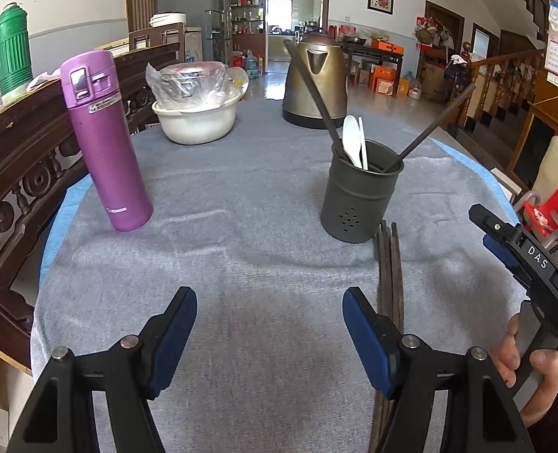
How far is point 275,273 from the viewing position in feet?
0.85

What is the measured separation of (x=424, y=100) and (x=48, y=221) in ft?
16.59

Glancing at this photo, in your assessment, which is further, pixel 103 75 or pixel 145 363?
pixel 103 75

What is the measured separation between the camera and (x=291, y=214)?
0.33 metres

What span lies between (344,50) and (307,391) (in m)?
4.45

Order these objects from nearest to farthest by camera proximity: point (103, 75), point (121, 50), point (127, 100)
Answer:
point (103, 75) < point (127, 100) < point (121, 50)

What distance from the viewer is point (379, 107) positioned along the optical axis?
282.7 cm

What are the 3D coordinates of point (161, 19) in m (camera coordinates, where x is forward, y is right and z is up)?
(1.459, -0.978, 1.767)

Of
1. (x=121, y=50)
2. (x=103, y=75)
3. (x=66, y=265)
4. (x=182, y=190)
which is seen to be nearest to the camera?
(x=103, y=75)

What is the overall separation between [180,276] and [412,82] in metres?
4.89

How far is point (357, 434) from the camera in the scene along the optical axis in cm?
14.6

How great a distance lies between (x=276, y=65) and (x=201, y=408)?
4.96m

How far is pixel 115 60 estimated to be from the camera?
0.40 m

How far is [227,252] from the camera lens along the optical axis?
276mm

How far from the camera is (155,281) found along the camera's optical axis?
0.24 metres

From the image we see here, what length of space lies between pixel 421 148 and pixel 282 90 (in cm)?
300.3

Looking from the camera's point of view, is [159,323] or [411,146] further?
[411,146]

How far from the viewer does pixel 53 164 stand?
316mm

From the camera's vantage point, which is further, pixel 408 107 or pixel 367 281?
pixel 408 107

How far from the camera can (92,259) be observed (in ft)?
0.83

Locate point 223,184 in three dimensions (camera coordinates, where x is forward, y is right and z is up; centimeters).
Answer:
(37.1, -8.2, 6.2)

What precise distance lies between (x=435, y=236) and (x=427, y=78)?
16.335 feet

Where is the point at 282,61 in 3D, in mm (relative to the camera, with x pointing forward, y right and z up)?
(4116, 108, 3120)
